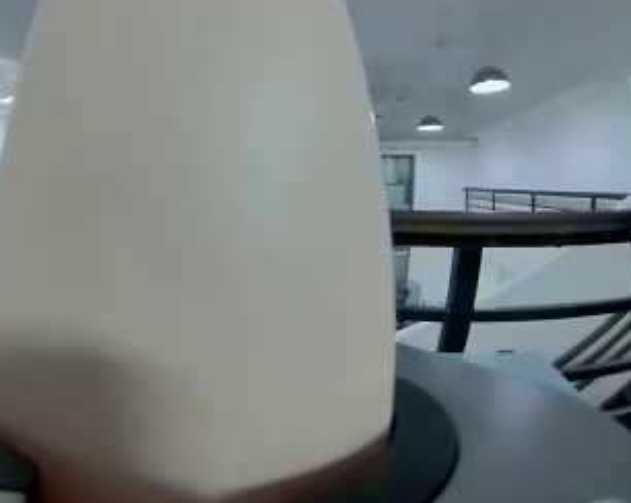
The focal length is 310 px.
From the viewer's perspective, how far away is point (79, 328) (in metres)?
0.04

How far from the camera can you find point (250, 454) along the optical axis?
2.17 inches

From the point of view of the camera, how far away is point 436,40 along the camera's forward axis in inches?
157.50

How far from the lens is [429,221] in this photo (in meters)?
0.72

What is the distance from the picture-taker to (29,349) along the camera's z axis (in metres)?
0.04

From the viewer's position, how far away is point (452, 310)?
77.8 cm

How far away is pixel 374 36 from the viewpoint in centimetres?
395.7
